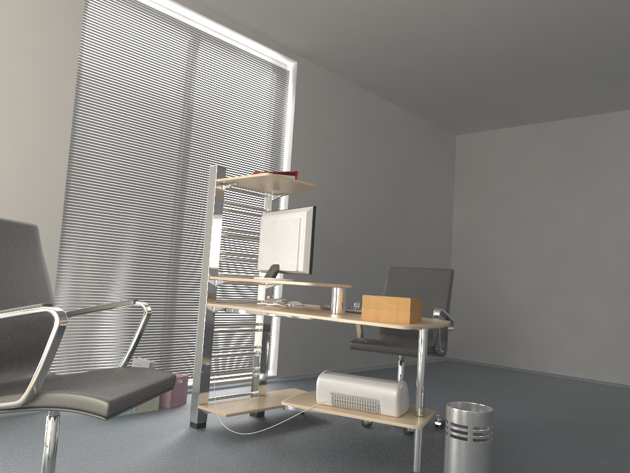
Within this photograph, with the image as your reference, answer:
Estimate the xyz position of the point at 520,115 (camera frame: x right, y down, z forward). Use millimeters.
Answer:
(2406, -1417, 6397)

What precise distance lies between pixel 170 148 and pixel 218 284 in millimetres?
1393

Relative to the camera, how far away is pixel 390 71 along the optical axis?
5.34 m

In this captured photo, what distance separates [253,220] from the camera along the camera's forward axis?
475cm

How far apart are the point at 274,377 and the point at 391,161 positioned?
2811mm

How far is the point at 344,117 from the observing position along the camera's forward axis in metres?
5.59

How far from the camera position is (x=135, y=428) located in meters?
3.11

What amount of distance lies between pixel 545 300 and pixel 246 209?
3813 millimetres

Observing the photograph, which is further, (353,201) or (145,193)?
(353,201)

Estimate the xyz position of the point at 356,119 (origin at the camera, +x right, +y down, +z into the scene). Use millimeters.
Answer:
(437, -1228, 5745)

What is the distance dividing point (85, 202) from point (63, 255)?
379 millimetres

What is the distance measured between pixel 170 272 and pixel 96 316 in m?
0.64

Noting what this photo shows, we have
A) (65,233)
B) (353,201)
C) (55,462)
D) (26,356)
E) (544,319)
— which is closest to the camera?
(55,462)

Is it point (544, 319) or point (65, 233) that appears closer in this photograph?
point (65, 233)

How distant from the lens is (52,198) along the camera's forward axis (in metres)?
3.42

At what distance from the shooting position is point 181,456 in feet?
8.83

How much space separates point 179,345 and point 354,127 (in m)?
2.90

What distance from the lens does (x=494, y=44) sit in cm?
461

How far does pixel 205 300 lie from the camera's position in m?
3.25

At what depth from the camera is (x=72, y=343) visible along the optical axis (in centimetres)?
358

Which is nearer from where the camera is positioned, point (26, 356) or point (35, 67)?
point (26, 356)

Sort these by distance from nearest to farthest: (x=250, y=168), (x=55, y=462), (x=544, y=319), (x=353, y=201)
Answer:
(x=55, y=462), (x=250, y=168), (x=353, y=201), (x=544, y=319)

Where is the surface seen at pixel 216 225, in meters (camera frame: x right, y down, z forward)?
(-0.59, -0.07, 3.31)
